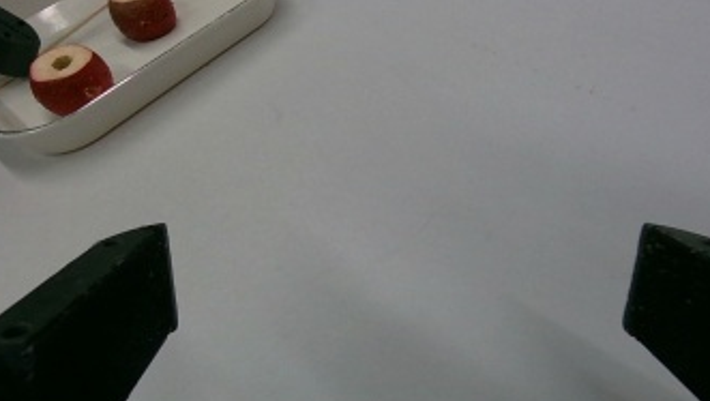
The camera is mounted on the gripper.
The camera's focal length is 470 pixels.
The depth of the spot at pixel column 89, row 239 is 6.3 inches.
The depth of the spot at pixel column 309, row 159 is 6.6 inches.
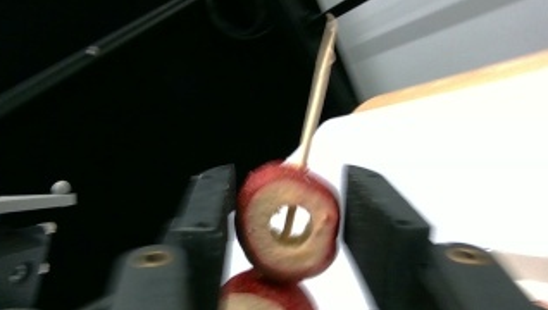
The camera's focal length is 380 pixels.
The depth of the spot at pixel column 121, row 55 is 47.4 inches.
The depth of the spot at pixel column 338, row 105 is 60.4 inches.
